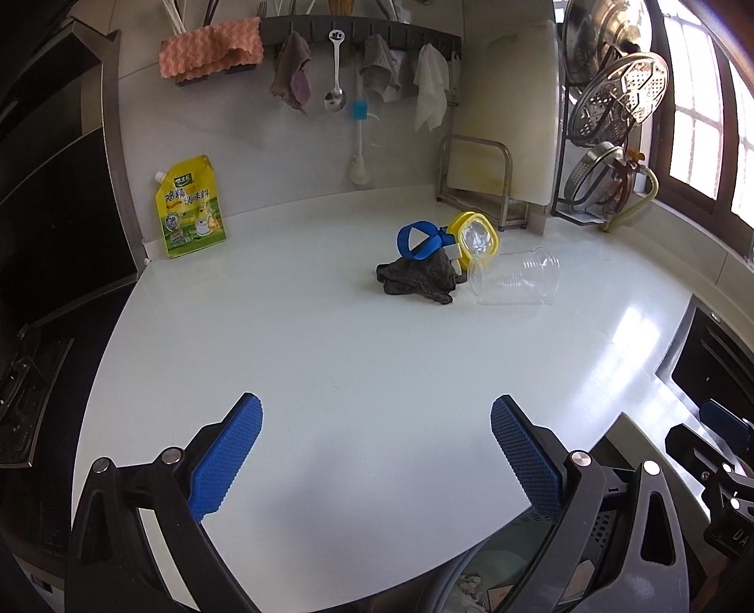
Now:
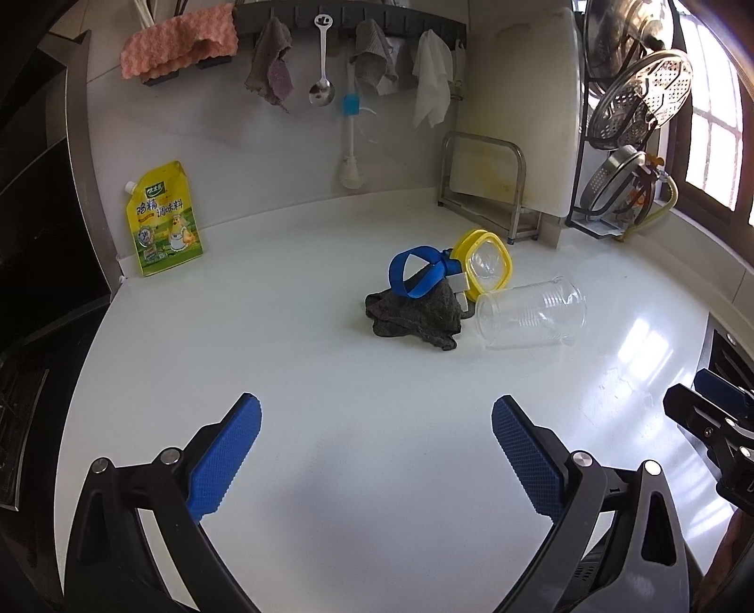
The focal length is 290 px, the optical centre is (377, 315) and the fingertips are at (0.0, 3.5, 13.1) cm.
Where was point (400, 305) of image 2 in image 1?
[406, 268]
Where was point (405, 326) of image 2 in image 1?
[411, 284]
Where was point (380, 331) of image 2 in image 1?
[389, 290]
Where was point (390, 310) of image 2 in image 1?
[398, 272]
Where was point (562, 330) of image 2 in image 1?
[541, 289]
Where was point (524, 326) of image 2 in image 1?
[509, 287]
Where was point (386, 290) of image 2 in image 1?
[393, 262]
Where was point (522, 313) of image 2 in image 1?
[507, 279]
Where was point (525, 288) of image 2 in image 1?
[508, 256]
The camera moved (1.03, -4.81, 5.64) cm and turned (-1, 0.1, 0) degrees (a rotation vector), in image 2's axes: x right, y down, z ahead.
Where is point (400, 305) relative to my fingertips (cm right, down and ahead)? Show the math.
Same point in image 1: (406, 268)
Lens distortion: small
With the camera's turn undone = (406, 268) rotated by (1, -0.1, 0) degrees = (406, 263)
Parallax in y = 263 - 305 = -42 px
Pixels from centre = 263 - 315 = -52 px
Depth = (focal length · move down - pixels from centre · move ahead) / parallax = (290 · (-4.81) - (-52) · 5.64) / (-42) = (-1394.9 - (-293.28)) / (-42) = -1101.62 / (-42) = 26.2 cm
Right of the camera = (x - centre x) · depth / focal length = (400 - 377) · 26.2 / 290 = 2.1 cm
Down from the camera = (y - centre y) · depth / focal length = (305 - 315) · 26.2 / 290 = -0.9 cm
From the fingertips = (right, down, depth) - fingertips = (2.1, -0.9, 26.2) - (0.0, 3.5, 13.1) = (2.1, -4.4, 13.1) cm
Between the fingers? no
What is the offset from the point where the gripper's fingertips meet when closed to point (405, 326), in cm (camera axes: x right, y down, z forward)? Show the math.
Same point in image 1: (411, 284)
Lens distortion: small
With the camera's turn undone = (411, 284) rotated by (1, -0.1, 0) degrees = (411, 279)
Parallax in y = 279 - 326 = -47 px
Pixels from centre = 279 - 315 = -36 px
Depth = (focal length · move down - pixels from centre · move ahead) / parallax = (290 · (-4.81) - (-36) · 5.64) / (-47) = (-1394.9 - (-203.04)) / (-47) = -1191.86 / (-47) = 25.4 cm
Right of the camera = (x - centre x) · depth / focal length = (405 - 377) · 25.4 / 290 = 2.5 cm
Down from the camera = (y - centre y) · depth / focal length = (326 - 315) · 25.4 / 290 = 1.0 cm
From the fingertips = (right, down, depth) - fingertips = (2.5, 1.0, 25.4) - (0.0, 3.5, 13.1) = (2.5, -2.5, 12.3) cm
Between the fingers? no
